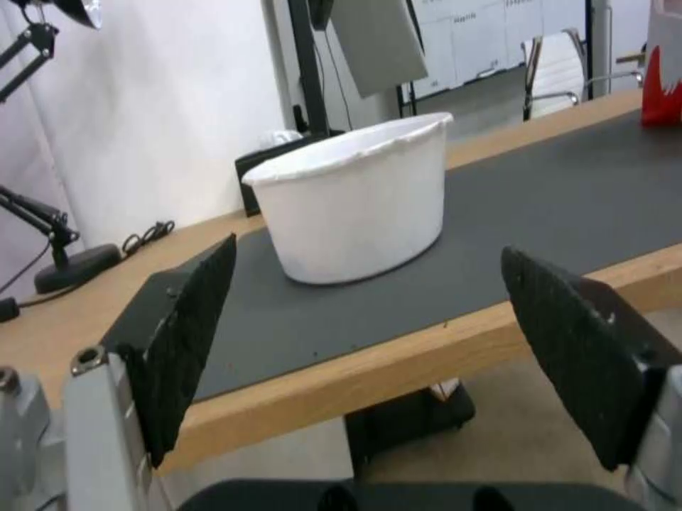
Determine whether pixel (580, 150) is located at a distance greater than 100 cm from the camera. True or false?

false

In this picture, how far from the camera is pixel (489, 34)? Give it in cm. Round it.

284

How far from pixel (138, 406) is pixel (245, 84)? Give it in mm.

819

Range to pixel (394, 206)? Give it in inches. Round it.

12

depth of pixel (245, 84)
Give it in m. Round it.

0.80

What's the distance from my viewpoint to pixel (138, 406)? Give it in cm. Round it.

8

